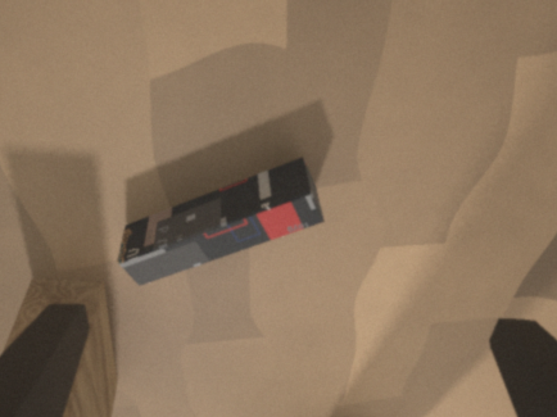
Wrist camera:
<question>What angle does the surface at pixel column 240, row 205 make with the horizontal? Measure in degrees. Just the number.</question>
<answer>90</answer>
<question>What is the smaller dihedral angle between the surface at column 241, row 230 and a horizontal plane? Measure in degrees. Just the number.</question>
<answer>0</answer>
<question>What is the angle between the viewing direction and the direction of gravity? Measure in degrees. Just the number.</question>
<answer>40</answer>
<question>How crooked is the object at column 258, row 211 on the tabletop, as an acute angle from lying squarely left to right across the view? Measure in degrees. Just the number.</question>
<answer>21</answer>
